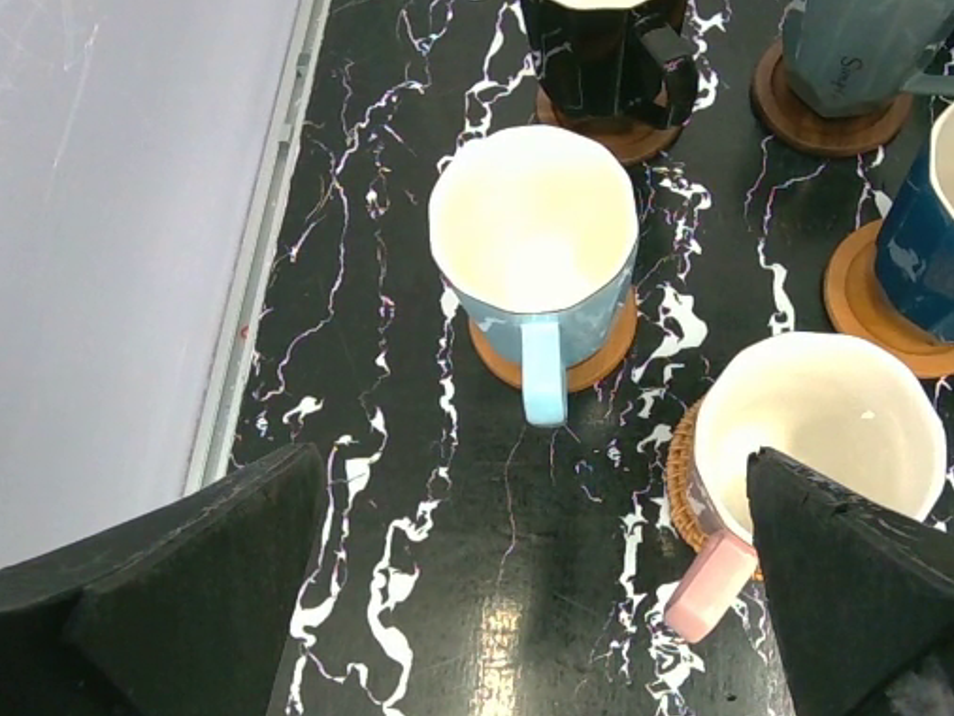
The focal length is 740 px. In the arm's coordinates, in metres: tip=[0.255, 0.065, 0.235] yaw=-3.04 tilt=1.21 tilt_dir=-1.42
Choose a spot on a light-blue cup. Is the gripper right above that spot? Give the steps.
Light-blue cup: at (532, 202)
Spot straight below the gripper: (580, 564)
Offset right in the picture ~ -0.014 m
Offset up in the picture ~ 0.138 m
Picture right, in the arm's axes = (cos(yaw), sin(yaw)) = (cos(-3.04), sin(-3.04)) = (-0.995, -0.101)
Picture up, in the arm's axes = (-sin(yaw), cos(yaw)) = (0.101, -0.995)
Move = offset right * picture right + offset up * picture up = -0.014 * (-0.995, -0.101) + 0.138 * (0.101, -0.995) = (0.028, -0.136) m
Goal = tip + move = (0.255, 0.065) + (0.028, -0.136) = (0.283, -0.071) m
Length of the move = sqrt(0.028**2 + (-0.136)**2) = 0.139 m
Lined up (within 0.02 m)? 0.139 >= 0.02, so no
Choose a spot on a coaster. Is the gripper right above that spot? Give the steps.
Coaster: at (860, 309)
Spot straight below the gripper: (580, 564)
Offset right in the picture ~ 0.146 m
Offset up in the picture ~ 0.126 m
Picture right, in the arm's axes = (cos(yaw), sin(yaw)) = (cos(-3.04), sin(-3.04)) = (-0.995, -0.101)
Picture up, in the arm's axes = (-sin(yaw), cos(yaw)) = (0.101, -0.995)
Move = offset right * picture right + offset up * picture up = 0.146 * (-0.995, -0.101) + 0.126 * (0.101, -0.995) = (-0.133, -0.140) m
Goal = tip + move = (0.255, 0.065) + (-0.133, -0.140) = (0.122, -0.075) m
Length of the move = sqrt((-0.133)**2 + (-0.140)**2) = 0.193 m
Lined up (within 0.02 m)? 0.193 >= 0.02, so no
